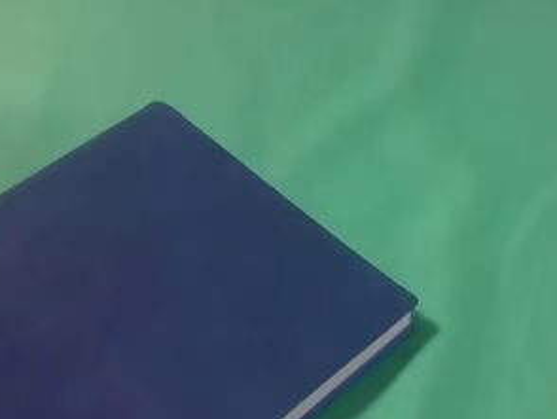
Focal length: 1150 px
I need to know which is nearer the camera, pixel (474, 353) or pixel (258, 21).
Pixel (474, 353) is nearer the lens.

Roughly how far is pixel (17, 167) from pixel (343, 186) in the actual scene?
Somewhere around 136mm.

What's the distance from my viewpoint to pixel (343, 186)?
The camera is 482mm from pixel (343, 186).

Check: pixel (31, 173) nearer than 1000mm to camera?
Yep.

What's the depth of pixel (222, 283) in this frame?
433mm from the camera.

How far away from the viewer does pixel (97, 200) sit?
465mm from the camera.

